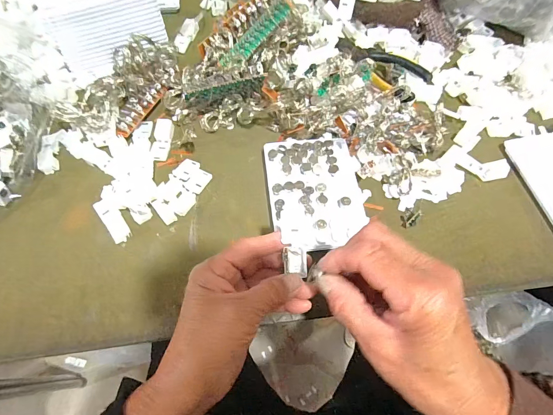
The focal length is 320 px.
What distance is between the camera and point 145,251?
1.049ft

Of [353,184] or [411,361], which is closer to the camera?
[411,361]

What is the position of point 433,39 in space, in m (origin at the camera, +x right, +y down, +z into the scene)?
(0.214, -0.229, 0.460)

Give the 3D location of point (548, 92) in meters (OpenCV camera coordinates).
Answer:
(0.348, -0.147, 0.435)

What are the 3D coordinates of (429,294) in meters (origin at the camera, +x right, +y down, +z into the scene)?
(0.084, 0.048, 0.180)

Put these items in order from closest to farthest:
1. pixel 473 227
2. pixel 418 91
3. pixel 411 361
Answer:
pixel 411 361, pixel 473 227, pixel 418 91

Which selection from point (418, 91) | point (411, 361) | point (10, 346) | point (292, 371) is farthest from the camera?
point (292, 371)

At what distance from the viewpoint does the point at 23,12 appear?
450 millimetres

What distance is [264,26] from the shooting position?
0.405 meters

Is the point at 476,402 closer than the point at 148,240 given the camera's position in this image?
Yes

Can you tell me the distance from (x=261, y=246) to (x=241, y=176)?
128mm

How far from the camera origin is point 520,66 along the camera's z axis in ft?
1.471

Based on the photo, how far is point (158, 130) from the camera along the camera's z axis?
1.242 feet

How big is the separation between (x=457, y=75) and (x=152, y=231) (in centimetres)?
42.7

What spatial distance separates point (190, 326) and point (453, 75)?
445mm

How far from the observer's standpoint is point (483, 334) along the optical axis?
2.653 feet

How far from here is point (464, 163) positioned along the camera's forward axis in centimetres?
38.8

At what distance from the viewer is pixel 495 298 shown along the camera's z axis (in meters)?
0.807

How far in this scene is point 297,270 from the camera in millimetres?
270

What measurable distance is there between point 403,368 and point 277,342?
0.826 metres

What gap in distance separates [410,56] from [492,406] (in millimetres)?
418

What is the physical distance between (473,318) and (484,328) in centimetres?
4.0

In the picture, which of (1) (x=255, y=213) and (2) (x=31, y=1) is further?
(2) (x=31, y=1)
